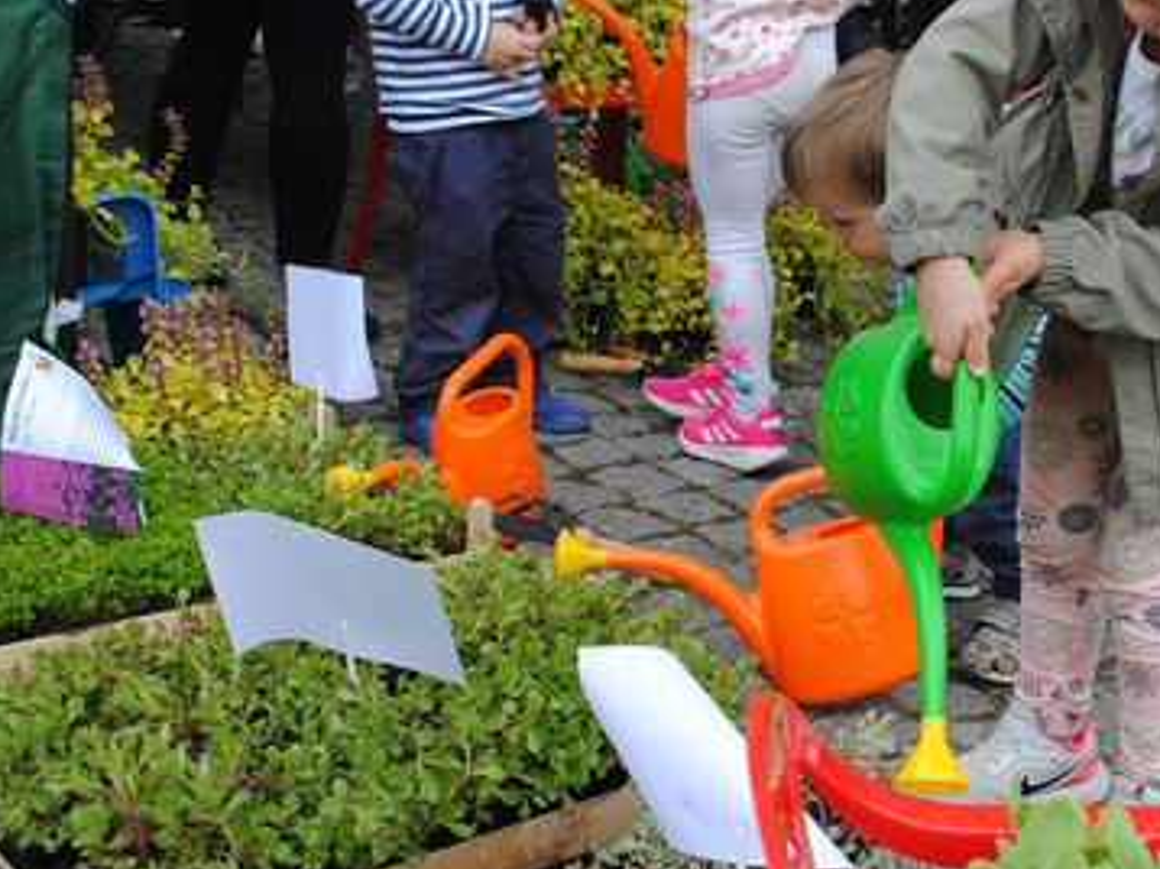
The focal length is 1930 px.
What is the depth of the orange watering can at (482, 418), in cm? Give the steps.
Endpoints: (491, 338), (507, 508)
Physical size ≈ 28.6 cm
Size in the image = √((507 - 491)² + (508 - 338)²) = 171 px
Distance from the camera = focal length × physical size / size in the image = 1930 × 28.6 / 171 = 322.8 cm
